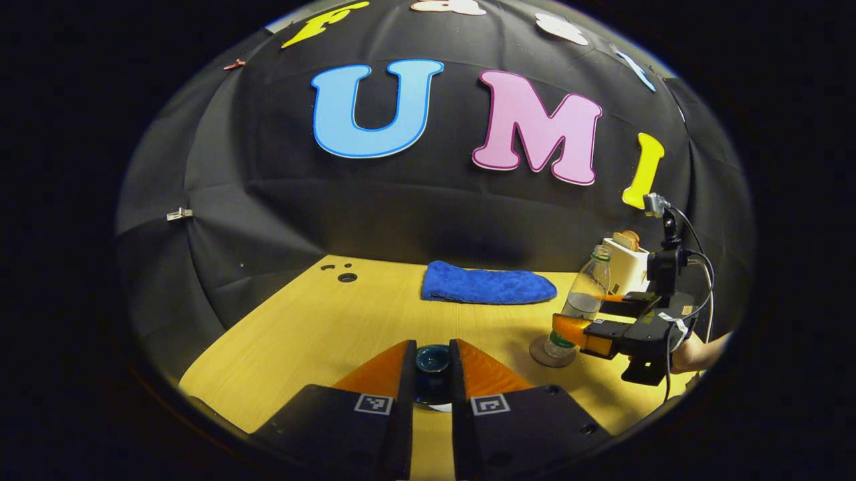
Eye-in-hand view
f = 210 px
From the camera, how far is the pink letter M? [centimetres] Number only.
36
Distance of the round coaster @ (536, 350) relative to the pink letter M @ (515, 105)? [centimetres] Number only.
58
